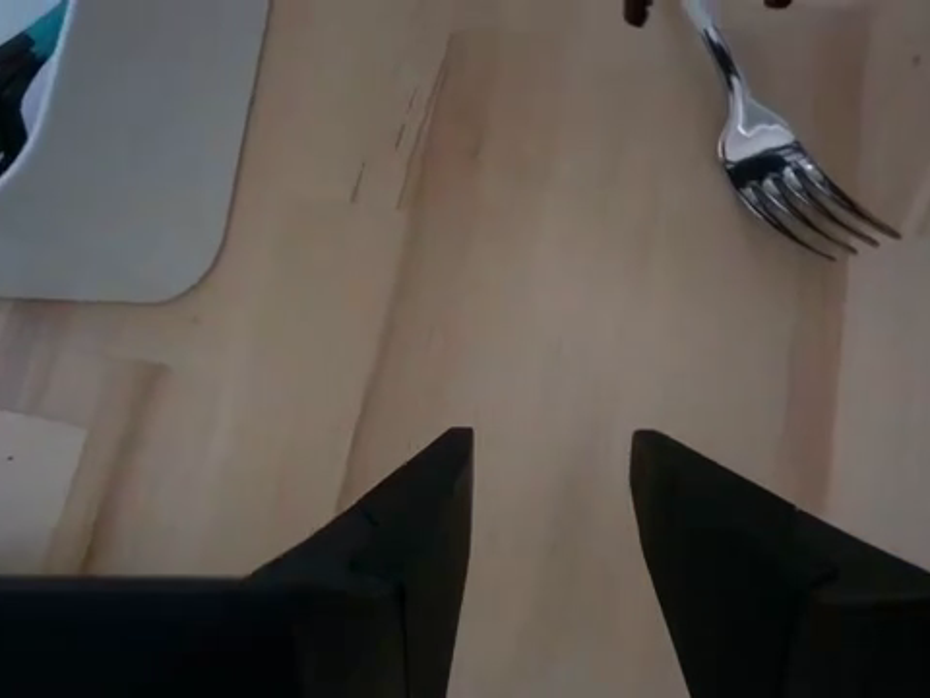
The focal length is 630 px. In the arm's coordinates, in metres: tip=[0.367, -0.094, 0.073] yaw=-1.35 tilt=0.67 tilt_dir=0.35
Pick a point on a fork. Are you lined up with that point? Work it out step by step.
Fork: pixel (781, 163)
Where the gripper would land, going straight down: (569, 503)
Gap right in the image ≈ 0.070 m
Gap up in the image ≈ 0.101 m
Image right, in the arm's axes = (cos(yaw), sin(yaw)) = (cos(-1.35), sin(-1.35)) = (0.219, -0.976)
Image up, in the arm's axes = (-sin(yaw), cos(yaw)) = (0.976, 0.219)
Move = gap right × image right + gap up × image up = 0.070 × (0.219, -0.976) + 0.101 × (0.976, 0.219) = (0.114, -0.046) m
New position = tip + move = (0.367, -0.094) + (0.114, -0.046) = (0.481, -0.140) m
Length of the move = √(0.114² + (-0.046)²) = 0.123 m
Lined up (within 0.02 m)? 0.123 ≥ 0.02, so no
